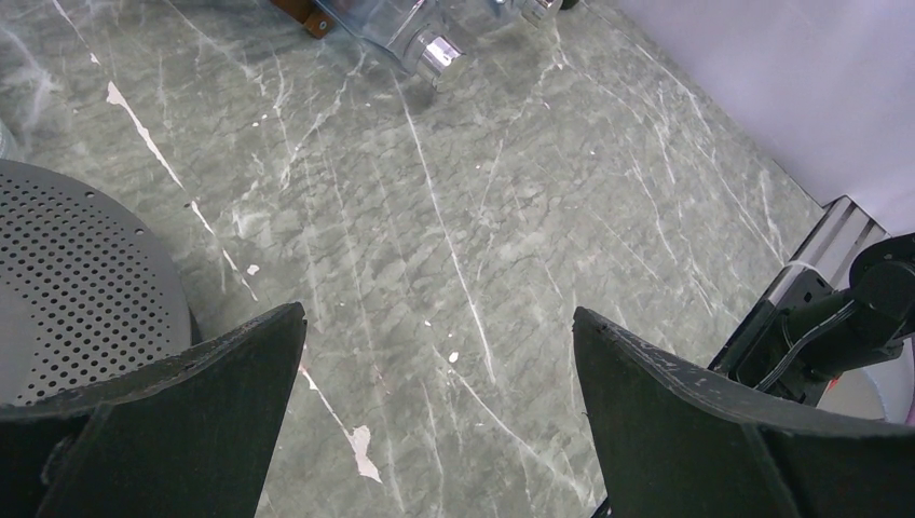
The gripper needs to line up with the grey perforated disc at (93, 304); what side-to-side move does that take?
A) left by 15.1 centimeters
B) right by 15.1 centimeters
A
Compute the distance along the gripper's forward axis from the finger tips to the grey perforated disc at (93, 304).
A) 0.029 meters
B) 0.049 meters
A
